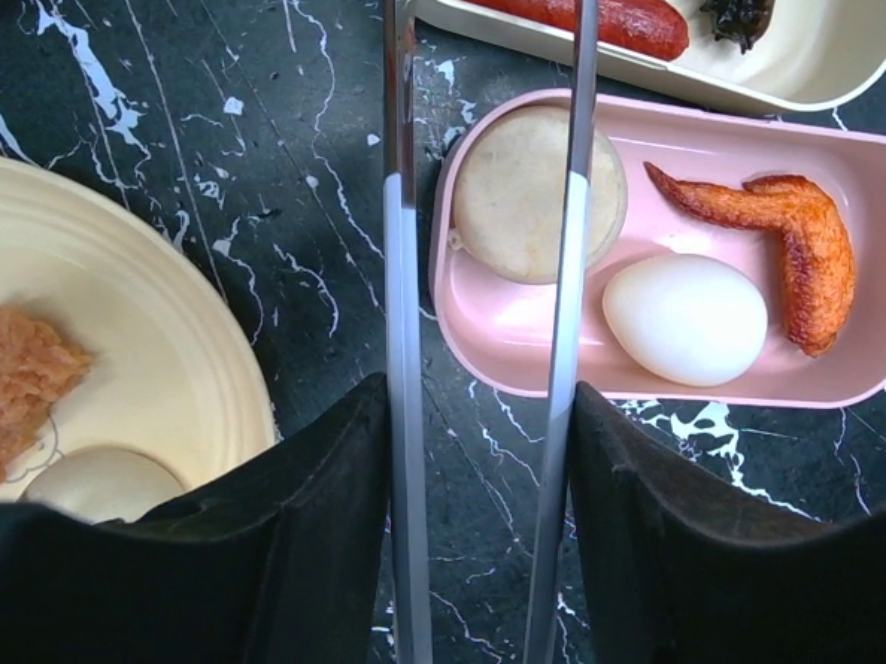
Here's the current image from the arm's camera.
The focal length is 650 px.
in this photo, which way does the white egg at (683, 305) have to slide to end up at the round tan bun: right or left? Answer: left
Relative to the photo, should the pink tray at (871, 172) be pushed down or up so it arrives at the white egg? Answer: down
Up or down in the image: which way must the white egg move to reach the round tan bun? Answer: up
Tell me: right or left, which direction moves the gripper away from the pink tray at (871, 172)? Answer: left
